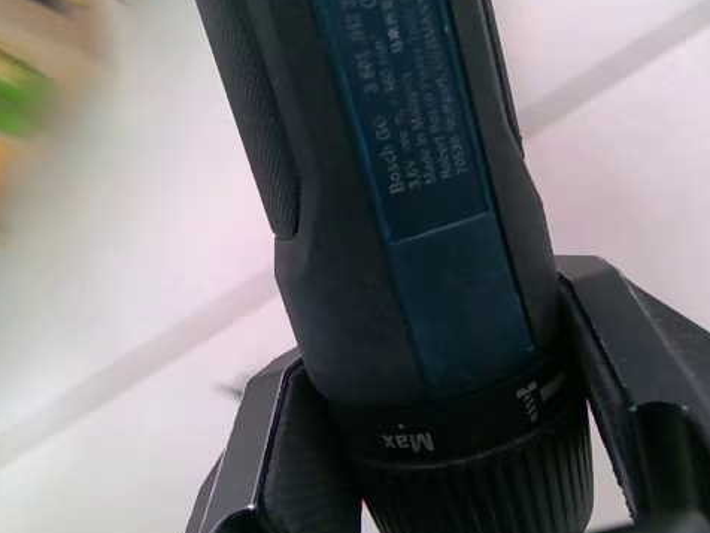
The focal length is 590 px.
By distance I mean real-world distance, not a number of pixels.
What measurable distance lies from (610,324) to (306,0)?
48 mm

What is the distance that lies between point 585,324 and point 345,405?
31mm

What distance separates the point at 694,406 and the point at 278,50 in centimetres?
5.6

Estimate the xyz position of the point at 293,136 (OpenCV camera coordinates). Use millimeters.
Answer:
(-7, -14, 64)

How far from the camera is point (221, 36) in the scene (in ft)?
0.220

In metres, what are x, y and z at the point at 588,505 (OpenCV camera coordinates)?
(0.034, 0.035, 0.081)

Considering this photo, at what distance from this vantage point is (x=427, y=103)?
0.061 m

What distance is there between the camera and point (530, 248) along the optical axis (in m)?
0.066

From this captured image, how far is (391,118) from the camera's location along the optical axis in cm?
6.1

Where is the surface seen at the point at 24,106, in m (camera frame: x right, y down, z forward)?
(-0.189, -0.091, 0.352)

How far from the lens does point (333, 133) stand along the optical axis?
62 millimetres

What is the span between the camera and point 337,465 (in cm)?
7.9

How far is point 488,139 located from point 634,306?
1.06 inches

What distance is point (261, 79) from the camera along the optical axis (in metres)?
0.064

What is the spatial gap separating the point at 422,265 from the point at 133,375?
0.678 feet

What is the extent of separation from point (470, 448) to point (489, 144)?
36mm

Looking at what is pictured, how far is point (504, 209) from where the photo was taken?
0.209 ft

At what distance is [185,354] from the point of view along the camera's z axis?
22.8 cm
